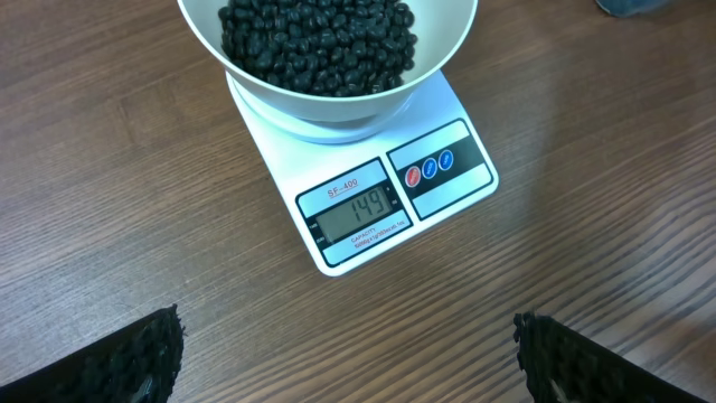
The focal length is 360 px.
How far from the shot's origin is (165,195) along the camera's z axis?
0.26m

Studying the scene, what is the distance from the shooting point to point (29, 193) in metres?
0.25

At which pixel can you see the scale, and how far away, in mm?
(380, 202), 257 mm

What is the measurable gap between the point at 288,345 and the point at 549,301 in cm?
19.7

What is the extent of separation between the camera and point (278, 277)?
257 millimetres

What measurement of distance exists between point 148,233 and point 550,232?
0.30 m

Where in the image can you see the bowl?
(337, 94)

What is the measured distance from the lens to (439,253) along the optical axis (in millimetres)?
274

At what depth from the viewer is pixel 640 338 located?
10.92 inches

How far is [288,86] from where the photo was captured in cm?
21.7

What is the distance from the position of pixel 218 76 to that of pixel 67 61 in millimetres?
113

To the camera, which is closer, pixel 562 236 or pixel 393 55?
pixel 393 55

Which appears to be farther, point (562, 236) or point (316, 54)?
point (562, 236)

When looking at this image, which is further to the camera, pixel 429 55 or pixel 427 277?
pixel 427 277

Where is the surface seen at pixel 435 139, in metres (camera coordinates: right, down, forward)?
(0.056, -0.047, 0.269)

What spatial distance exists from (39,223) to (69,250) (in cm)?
2.9

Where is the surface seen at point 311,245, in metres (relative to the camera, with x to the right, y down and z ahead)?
(-0.032, 0.029, 0.246)

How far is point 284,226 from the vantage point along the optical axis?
0.27 m

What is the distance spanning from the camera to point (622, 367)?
67 mm
